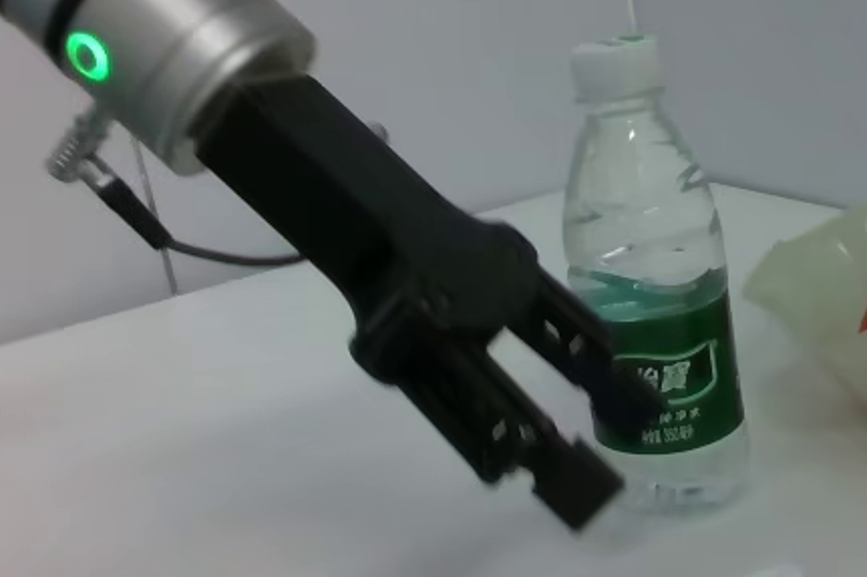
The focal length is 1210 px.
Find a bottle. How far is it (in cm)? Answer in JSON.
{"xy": [652, 308], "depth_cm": 42.9}
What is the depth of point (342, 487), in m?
0.528
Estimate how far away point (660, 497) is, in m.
0.455
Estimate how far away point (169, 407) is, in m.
0.656
